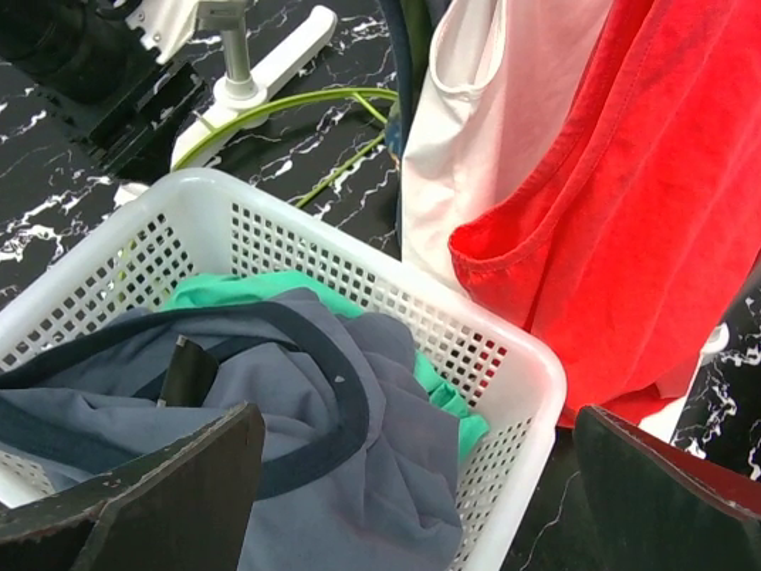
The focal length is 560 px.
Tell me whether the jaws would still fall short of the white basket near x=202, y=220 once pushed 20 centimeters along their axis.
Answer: yes
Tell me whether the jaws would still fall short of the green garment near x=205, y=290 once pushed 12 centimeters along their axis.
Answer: yes
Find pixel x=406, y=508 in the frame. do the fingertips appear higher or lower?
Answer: Higher.
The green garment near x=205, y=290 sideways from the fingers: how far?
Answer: 16.1 centimeters left.
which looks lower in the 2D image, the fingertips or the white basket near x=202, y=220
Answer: The fingertips.
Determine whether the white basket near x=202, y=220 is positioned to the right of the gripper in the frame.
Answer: no
